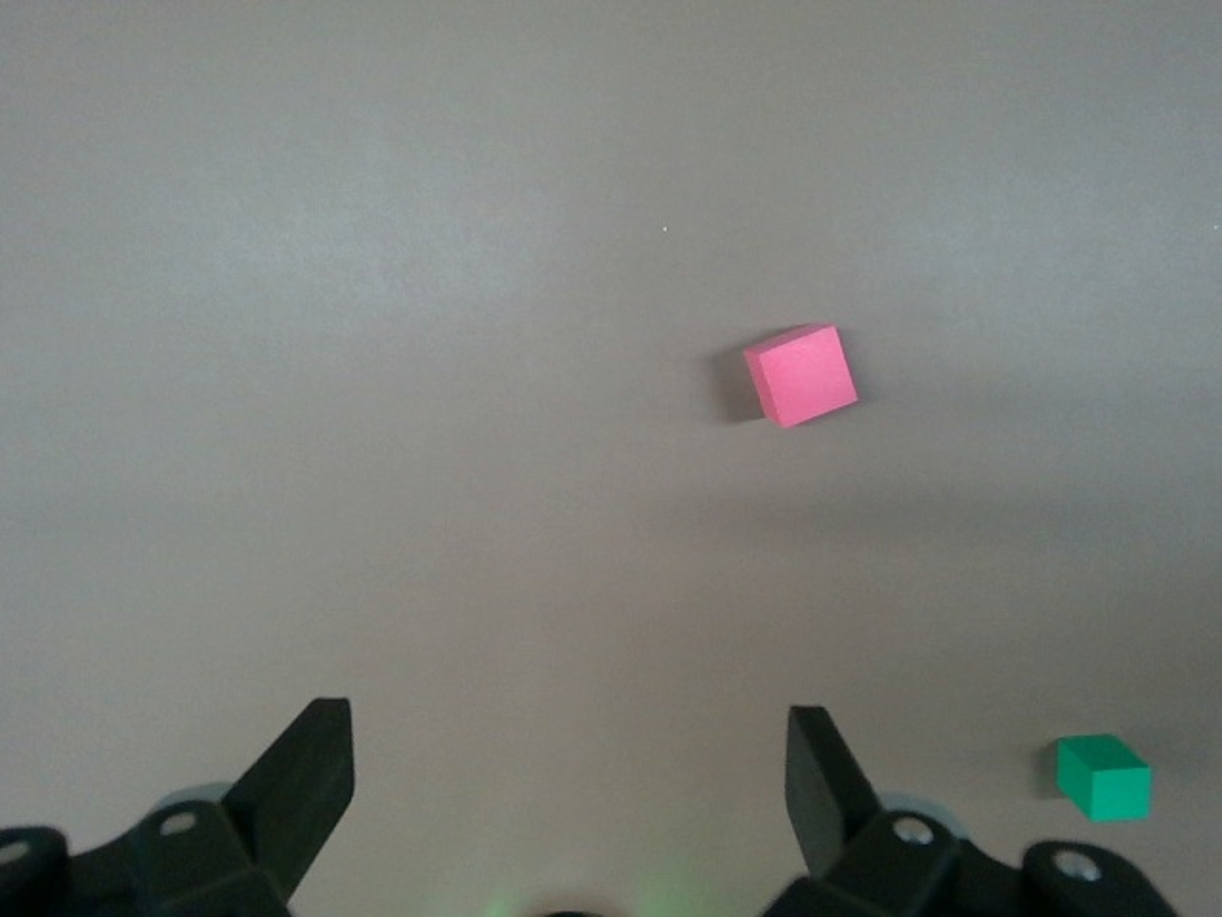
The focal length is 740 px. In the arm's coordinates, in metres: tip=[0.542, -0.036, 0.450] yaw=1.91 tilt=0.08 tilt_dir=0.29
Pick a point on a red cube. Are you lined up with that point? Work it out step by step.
Red cube: pixel (800, 375)
Spot straight below the gripper: (606, 450)
Offset right in the picture ≈ 0.145 m
Offset up in the picture ≈ 0.061 m
Picture right, in the arm's axes = (cos(yaw), sin(yaw)) = (cos(1.91), sin(1.91)) = (-0.333, 0.943)
Picture up, in the arm's axes = (-sin(yaw), cos(yaw)) = (-0.943, -0.333)
Move = offset right × picture right + offset up × picture up = 0.145 × (-0.333, 0.943) + 0.061 × (-0.943, -0.333) = (-0.106, 0.116) m
New position = tip + move = (0.542, -0.036) + (-0.106, 0.116) = (0.436, 0.080) m
Distance to move = √((-0.106)² + 0.116²) = 0.157 m
Lined up (within 0.02 m)? 0.157 ≥ 0.02, so no
